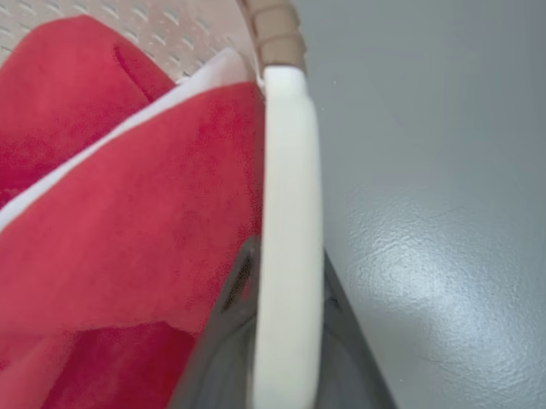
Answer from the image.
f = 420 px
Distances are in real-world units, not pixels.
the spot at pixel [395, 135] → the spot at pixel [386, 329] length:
97 mm
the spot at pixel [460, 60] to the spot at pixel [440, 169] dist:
56 mm
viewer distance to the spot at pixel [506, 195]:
200 mm
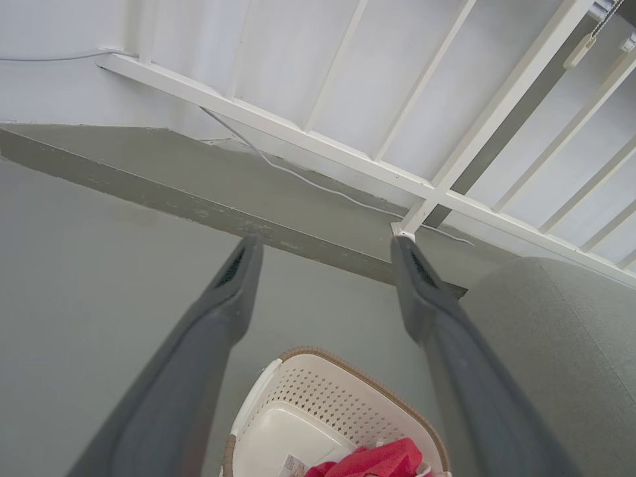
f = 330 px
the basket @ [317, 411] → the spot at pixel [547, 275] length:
498 mm
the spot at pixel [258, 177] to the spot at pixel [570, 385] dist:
783 mm
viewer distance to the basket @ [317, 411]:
550 mm
